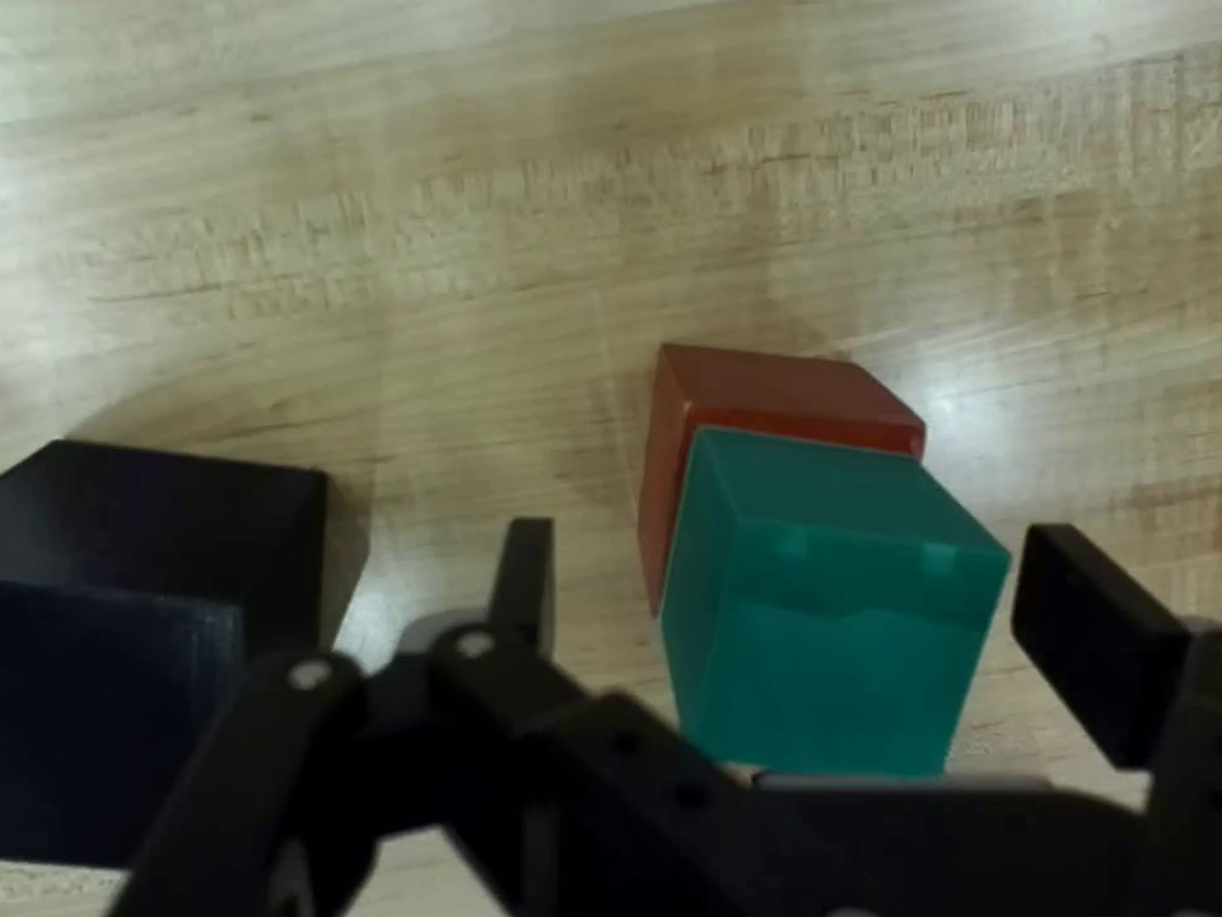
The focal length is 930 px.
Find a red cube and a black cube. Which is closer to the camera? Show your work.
Red cube: at (791, 396), depth ≈ 19.7 cm
Black cube: at (84, 596), depth ≈ 17.1 cm
Depths: 17.1 < 19.7
Closer to the camera: black cube
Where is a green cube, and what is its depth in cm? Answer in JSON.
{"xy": [836, 564], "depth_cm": 14.4}
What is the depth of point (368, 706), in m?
0.109
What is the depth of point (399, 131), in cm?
21.2
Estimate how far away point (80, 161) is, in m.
0.212
